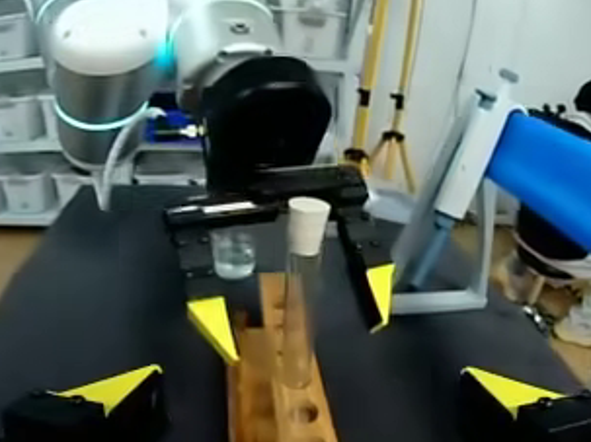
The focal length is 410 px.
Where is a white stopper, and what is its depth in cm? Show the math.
Location: (309, 213)
Edge pixels: (310, 197), (310, 256)
Size in the image = 256 - 197 = 59 px
Actual size ~ 3.1 cm
Depth = focal length * actual size / size in the image = 410 * 3.1 / 59 = 21.5 cm
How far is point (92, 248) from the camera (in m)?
0.54
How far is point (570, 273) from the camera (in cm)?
148.3
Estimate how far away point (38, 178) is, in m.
1.76
